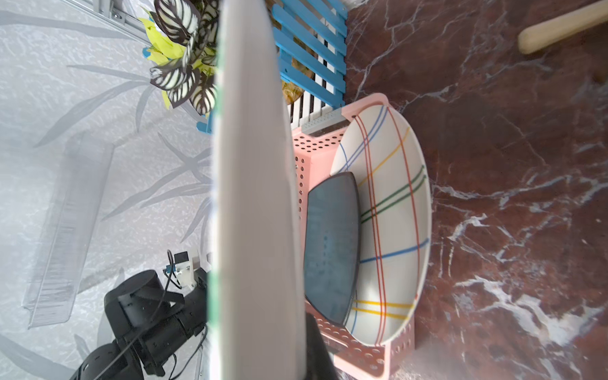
Measured from the camera, the closer of the point at (26, 69) and the point at (441, 158) is the point at (441, 158).
Measured from the camera, the closer of the point at (45, 95) and the point at (329, 183) is the point at (329, 183).
Measured from the camera, the closer of the point at (210, 144) and the point at (101, 238) is the point at (101, 238).
Taking depth into account, the point at (26, 69) and the point at (142, 240) are 0.426 meters apart.
